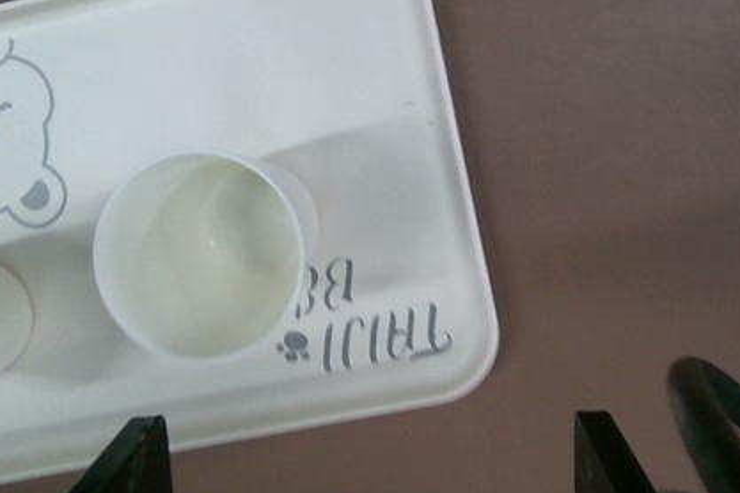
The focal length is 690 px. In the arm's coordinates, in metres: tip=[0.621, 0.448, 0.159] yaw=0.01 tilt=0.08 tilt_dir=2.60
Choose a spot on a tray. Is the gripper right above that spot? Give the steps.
Tray: pixel (235, 45)
Where the gripper would land: (414, 274)
Gap right in the image ≈ -0.081 m
Gap up in the image ≈ 0.108 m
Image right, in the arm's axes = (cos(yaw), sin(yaw)) = (cos(0.01), sin(0.01)) = (1.000, 0.010)
Image up, in the arm's axes = (-sin(yaw), cos(yaw)) = (-0.010, 1.000)
Move = gap right * image right + gap up * image up = -0.081 * (1.000, 0.010) + 0.108 * (-0.010, 1.000) = (-0.082, 0.107) m
Goal = tip + move = (0.621, 0.448) + (-0.082, 0.107) = (0.539, 0.555) m
Distance to move = sqrt((-0.082)^2 + 0.107^2) = 0.135 m
Lined up (within 0.02 m)? 0.135 >= 0.02, so no
